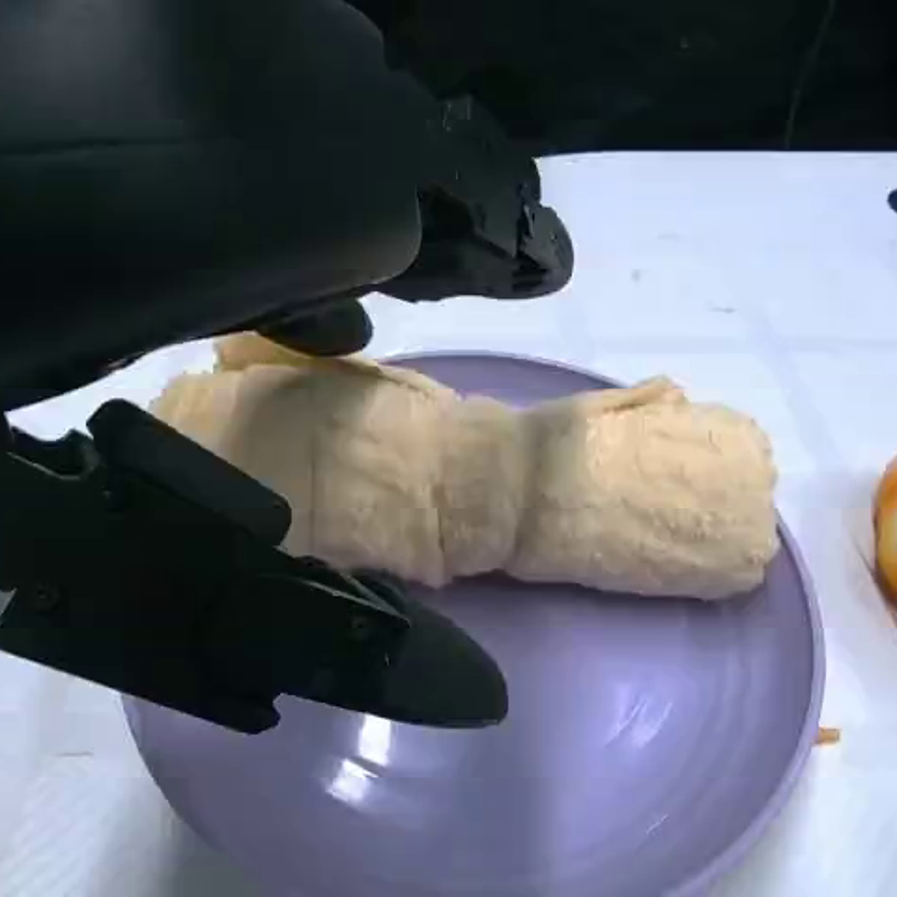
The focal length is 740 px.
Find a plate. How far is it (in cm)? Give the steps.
Location: (628, 750)
Opposite edges: (175, 807), (821, 694)
Apparent size = sqrt((821 - 175)^2 + (807 - 694)^2) = 656 px
Actual size: about 16.1 cm
Distance = focal length * actual size / apparent size = 740 * 16.1 / 656 = 18.2 cm
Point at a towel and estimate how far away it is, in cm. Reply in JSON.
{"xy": [572, 494], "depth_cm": 19.8}
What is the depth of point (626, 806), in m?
0.185
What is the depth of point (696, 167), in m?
0.462
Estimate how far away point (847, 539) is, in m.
0.251
